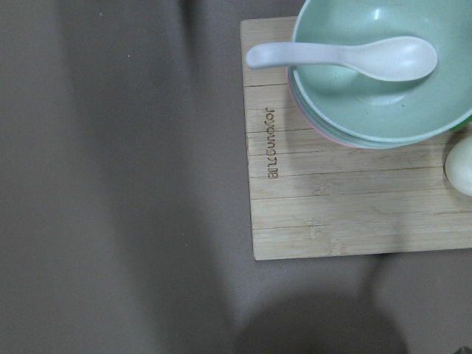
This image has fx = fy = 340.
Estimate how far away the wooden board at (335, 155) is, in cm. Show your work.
Physical size ≈ 20.1 cm
Edge pixels: (248, 160), (450, 149)
Size in pixels = sqrt((450 - 248)^2 + (160 - 149)^2) = 202 px
Depth = focal length * physical size / size in pixels = 340 * 20.1 / 202 = 33.8 cm
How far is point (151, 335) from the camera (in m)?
0.38
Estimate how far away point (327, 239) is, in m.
0.35
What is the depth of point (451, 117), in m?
0.23
